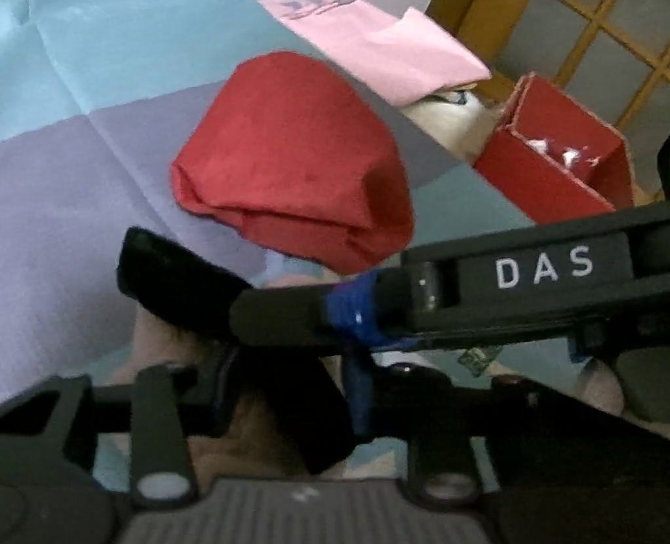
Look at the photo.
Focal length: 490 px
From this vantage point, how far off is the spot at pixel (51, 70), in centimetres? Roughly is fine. 29 cm
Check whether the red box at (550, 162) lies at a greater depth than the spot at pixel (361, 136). Yes
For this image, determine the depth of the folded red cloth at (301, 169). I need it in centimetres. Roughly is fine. 23 cm
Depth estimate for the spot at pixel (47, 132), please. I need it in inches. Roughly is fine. 10 in
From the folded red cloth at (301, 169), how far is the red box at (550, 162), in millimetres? 329 mm
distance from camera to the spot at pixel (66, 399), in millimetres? 83 mm
